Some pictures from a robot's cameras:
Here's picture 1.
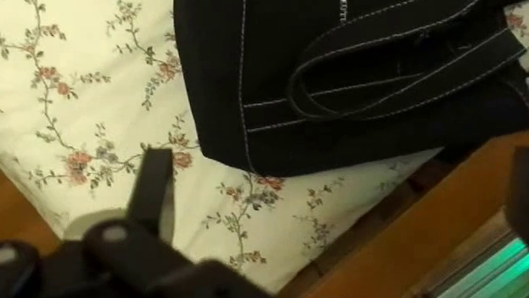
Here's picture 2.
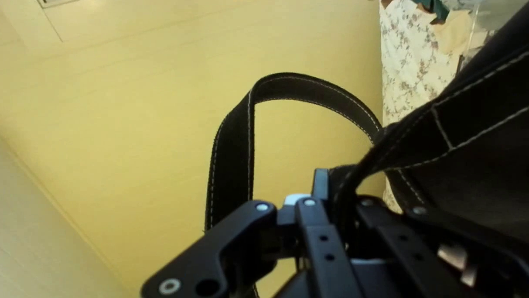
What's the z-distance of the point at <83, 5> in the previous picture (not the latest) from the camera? about 0.687 m
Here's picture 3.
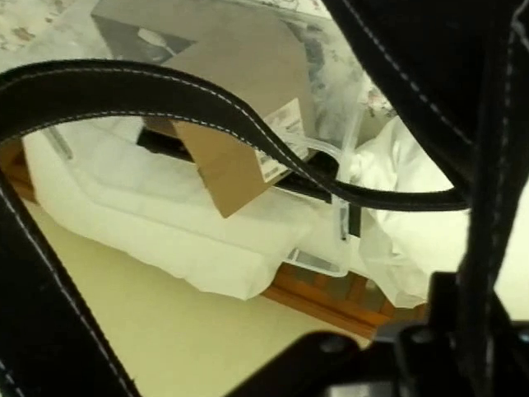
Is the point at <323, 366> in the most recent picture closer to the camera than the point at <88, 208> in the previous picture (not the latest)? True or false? true
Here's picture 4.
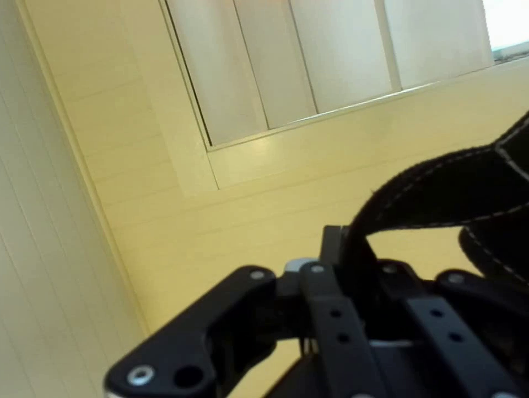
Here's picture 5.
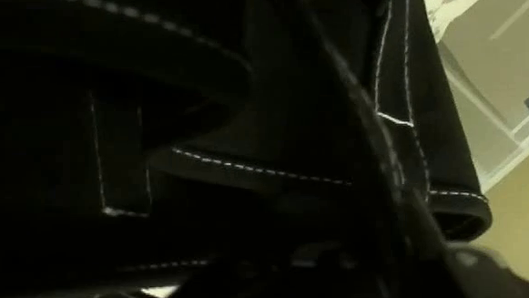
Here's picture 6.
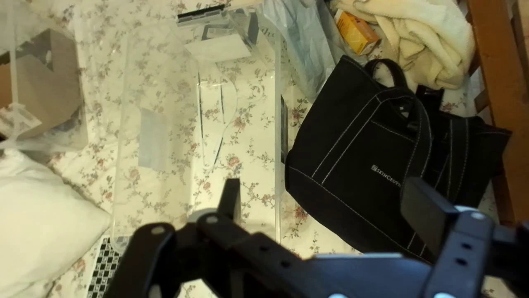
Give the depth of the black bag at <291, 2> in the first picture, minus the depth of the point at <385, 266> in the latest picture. 0.459 m
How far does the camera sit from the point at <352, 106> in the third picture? about 0.967 m
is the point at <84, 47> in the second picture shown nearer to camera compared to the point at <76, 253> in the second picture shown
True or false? true
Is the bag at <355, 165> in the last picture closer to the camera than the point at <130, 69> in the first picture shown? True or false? true
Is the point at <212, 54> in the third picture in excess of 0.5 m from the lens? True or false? true
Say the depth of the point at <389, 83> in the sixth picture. about 0.755 m
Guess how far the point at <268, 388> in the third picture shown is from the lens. about 0.107 m
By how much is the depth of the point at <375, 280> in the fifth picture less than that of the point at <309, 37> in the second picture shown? 1.236 m
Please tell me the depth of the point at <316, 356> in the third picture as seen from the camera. about 0.116 m
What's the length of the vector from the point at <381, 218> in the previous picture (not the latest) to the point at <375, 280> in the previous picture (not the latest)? about 0.026 m
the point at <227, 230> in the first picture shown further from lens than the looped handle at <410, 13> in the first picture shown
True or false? true
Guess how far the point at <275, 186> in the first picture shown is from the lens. about 0.724 m
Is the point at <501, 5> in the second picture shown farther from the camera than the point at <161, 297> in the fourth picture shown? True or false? false
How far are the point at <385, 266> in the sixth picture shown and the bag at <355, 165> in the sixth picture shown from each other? about 0.523 m
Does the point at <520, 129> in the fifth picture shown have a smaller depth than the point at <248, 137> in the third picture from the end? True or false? true
